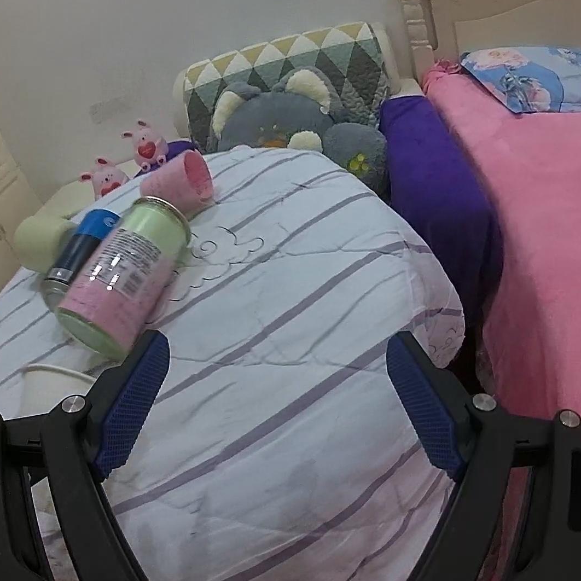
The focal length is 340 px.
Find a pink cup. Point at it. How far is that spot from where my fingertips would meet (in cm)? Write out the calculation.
Where the fingertips would meet: pixel (280, 340), depth ~ 12.9 cm
Pink cup: pixel (183, 182), depth ~ 34.2 cm
Ahead = object depth - fingertip depth = 34.2 - 12.9 = 21.3 cm
Right of the fingertips ~ -10.0 cm
Down from the fingertips ~ -10.4 cm
Total distance = sqrt(ahead**2 + right**2 + down**2) = sqrt(21.3**2 + (-10.0)**2 + (-10.4)**2) = 25.7 cm
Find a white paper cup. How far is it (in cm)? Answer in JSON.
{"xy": [50, 385], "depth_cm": 14.5}
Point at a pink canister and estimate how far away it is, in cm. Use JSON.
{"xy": [107, 306], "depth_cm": 21.1}
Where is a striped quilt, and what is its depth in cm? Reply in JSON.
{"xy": [277, 462], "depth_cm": 14.5}
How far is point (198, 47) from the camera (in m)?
1.070
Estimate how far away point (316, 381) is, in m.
0.176
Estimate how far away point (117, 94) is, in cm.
125.4
